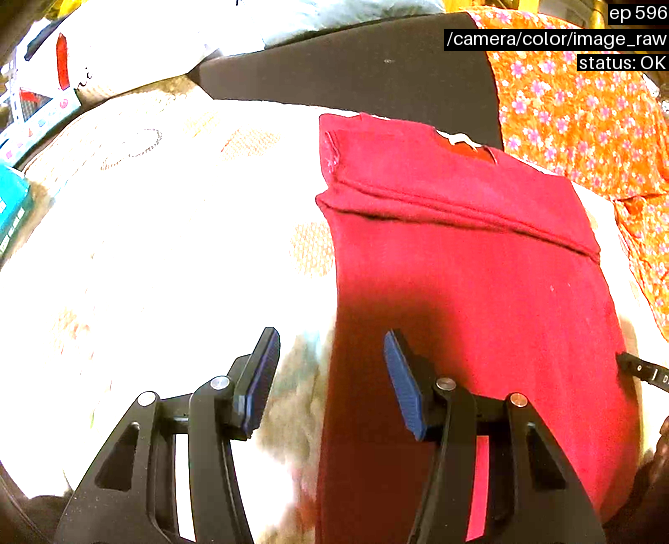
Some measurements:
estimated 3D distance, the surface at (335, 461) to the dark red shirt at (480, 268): 6.9in.
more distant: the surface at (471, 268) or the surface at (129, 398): The surface at (471, 268).
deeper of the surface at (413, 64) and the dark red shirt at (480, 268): The surface at (413, 64).
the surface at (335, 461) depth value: 4.3in.
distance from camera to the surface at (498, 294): 6.7in.
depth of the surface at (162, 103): 14.3in.
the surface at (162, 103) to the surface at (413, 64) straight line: 19.4in.
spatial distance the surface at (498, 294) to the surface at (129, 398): 10.8in.
